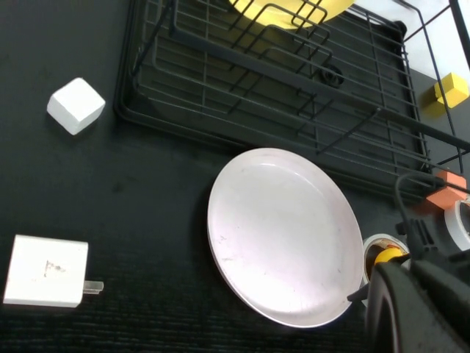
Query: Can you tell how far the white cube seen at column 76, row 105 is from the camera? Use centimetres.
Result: Looking through the camera, the white cube seen at column 76, row 105 is about 41.3cm away.
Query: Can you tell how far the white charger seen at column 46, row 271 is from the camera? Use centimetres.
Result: Looking through the camera, the white charger seen at column 46, row 271 is about 33.9cm away.
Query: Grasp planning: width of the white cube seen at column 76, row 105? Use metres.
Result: The real width of the white cube seen at column 76, row 105 is roughly 0.047m.
